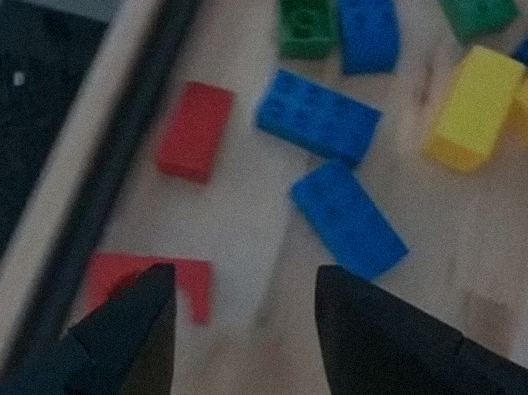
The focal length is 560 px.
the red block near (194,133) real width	3 centimetres.
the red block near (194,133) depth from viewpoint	31 centimetres.
